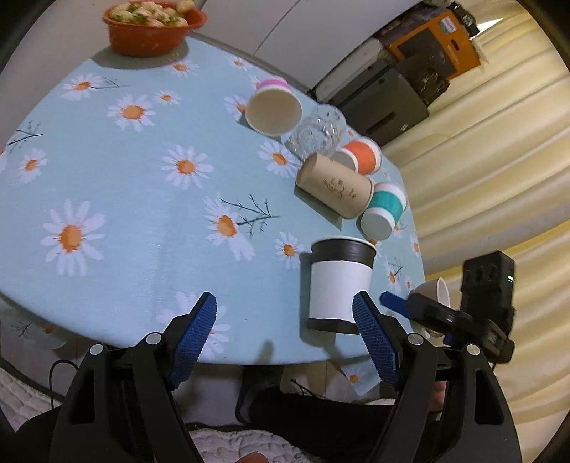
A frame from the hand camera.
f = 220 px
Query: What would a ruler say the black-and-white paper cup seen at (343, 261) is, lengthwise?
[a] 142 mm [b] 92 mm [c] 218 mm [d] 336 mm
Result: [b] 92 mm
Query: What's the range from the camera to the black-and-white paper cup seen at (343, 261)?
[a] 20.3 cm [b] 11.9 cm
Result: [a] 20.3 cm
